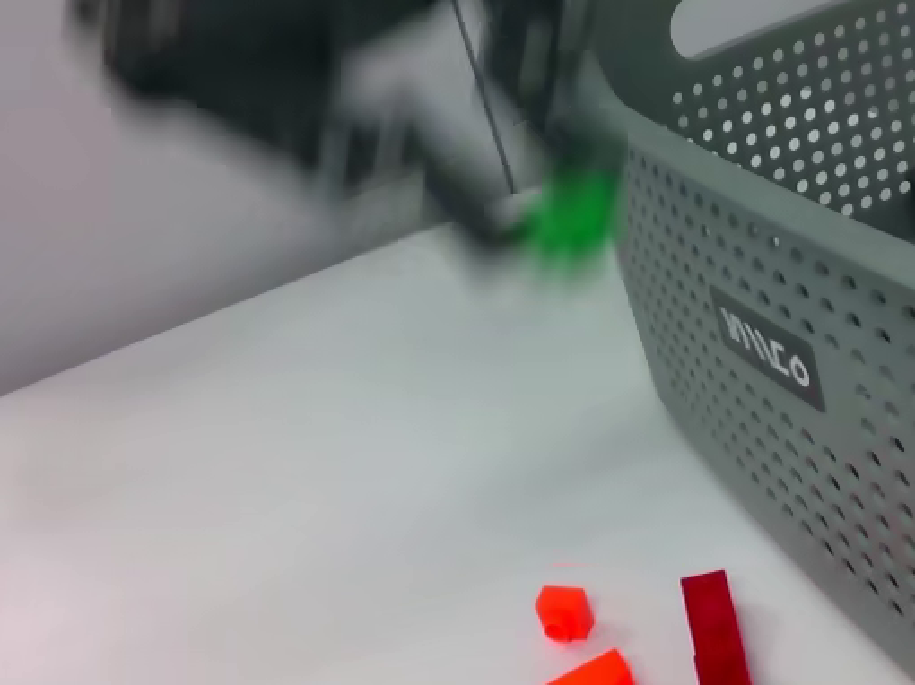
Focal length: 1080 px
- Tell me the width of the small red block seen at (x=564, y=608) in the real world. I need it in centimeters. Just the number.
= 1.8
